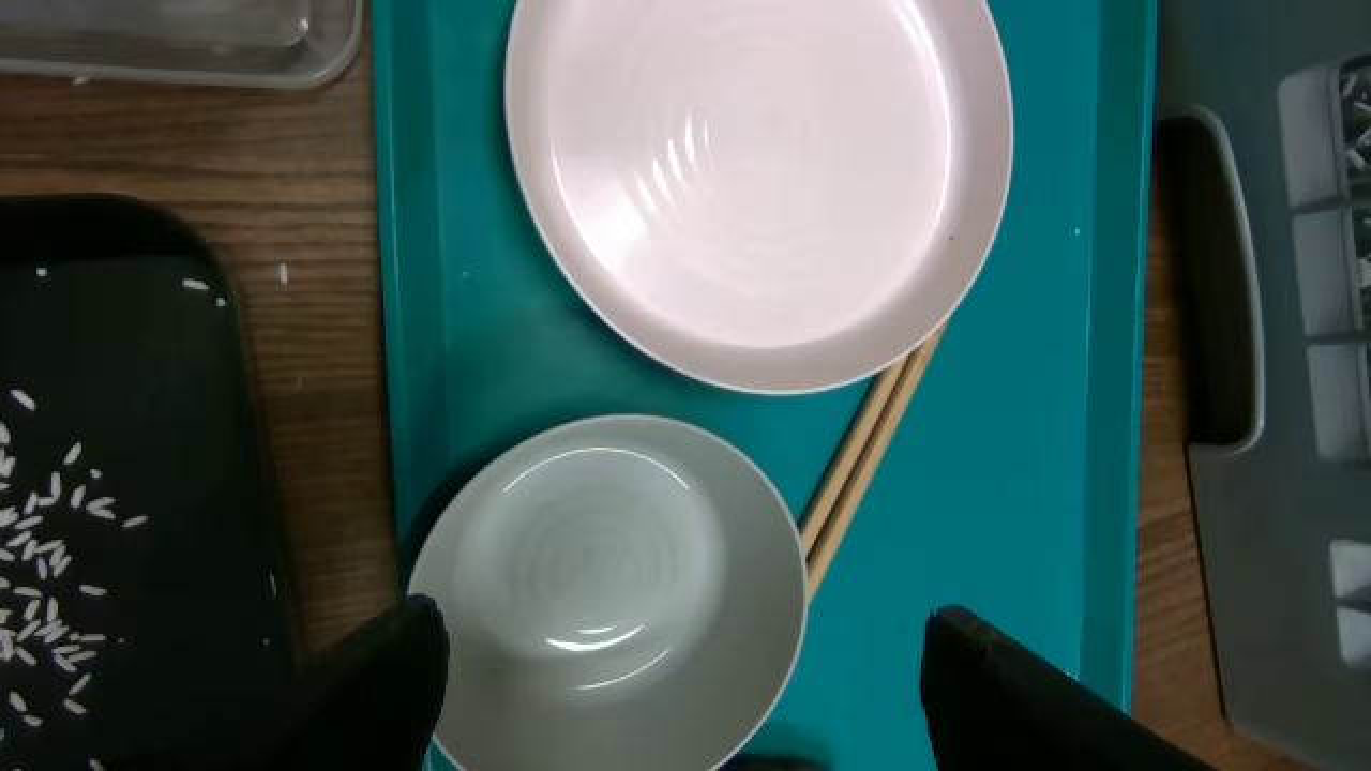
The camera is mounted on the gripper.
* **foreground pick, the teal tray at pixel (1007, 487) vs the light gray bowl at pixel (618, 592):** The light gray bowl.
